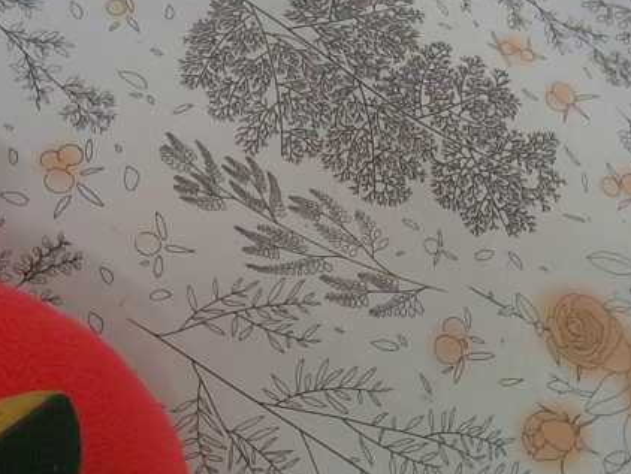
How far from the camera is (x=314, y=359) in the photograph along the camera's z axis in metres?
0.197

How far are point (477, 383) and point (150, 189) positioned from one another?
13.1 cm

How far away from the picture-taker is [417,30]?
0.787 feet

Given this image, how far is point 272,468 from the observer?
0.610 ft

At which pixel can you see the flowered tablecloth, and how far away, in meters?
(368,109), 0.226 meters

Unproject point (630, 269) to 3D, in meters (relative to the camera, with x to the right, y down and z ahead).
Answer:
(0.122, 0.013, 0.223)

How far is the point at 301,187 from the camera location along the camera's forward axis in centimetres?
21.3

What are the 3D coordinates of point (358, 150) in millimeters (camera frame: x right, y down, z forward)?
(16, -33, 220)

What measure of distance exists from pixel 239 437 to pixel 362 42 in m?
0.154

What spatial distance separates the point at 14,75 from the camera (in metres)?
0.209

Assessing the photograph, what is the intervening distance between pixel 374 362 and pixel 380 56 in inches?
4.74

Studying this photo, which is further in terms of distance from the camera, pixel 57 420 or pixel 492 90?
pixel 492 90

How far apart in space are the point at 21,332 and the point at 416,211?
133mm

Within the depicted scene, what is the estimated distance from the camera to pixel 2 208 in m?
0.196

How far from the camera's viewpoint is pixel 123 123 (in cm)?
21.0

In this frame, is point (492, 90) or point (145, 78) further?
point (492, 90)

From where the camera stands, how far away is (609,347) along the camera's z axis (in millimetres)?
213

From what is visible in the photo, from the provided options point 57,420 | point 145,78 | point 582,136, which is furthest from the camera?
point 582,136
